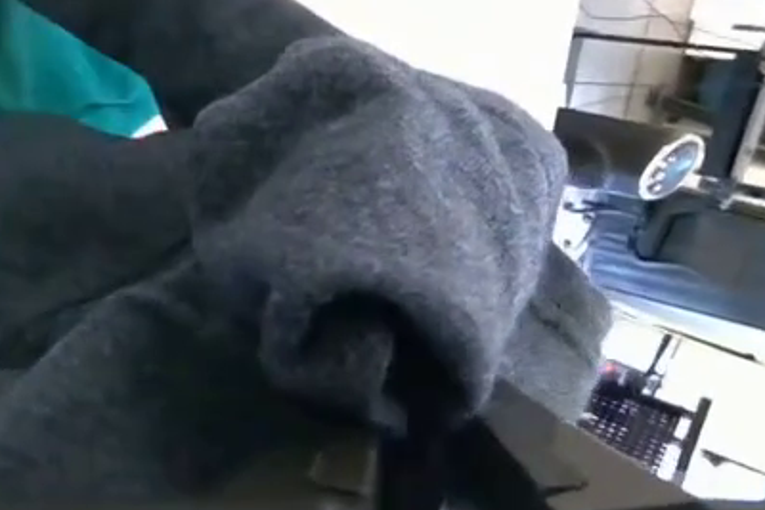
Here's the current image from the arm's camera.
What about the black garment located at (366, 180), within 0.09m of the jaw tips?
yes
